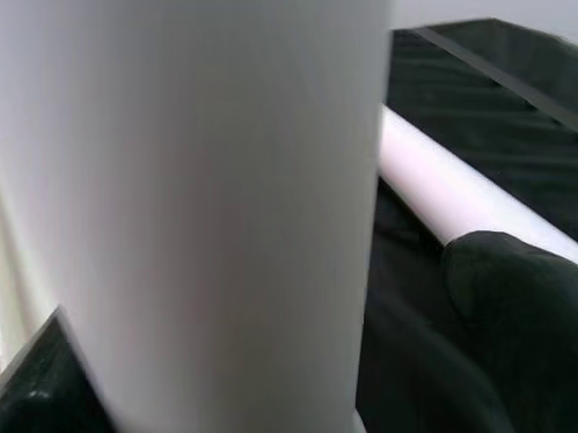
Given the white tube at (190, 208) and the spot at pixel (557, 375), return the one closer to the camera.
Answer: the white tube at (190, 208)
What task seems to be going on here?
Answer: Unclear; possibly handling a pale object up close
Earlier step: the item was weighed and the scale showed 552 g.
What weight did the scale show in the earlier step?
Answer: 552 g
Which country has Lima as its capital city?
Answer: Peru
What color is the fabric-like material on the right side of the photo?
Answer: Black
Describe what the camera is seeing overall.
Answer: A large, blurry, pale grey or white surface fills much of the left and middle of the view, very close to the camera. Behind it on the right is dark material with a smooth white cylindrical bar running diagonally across it. A rounded dark shape sits in front of the bar, and a pale background shows at the top right.
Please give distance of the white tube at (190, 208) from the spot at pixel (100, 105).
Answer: 1 cm
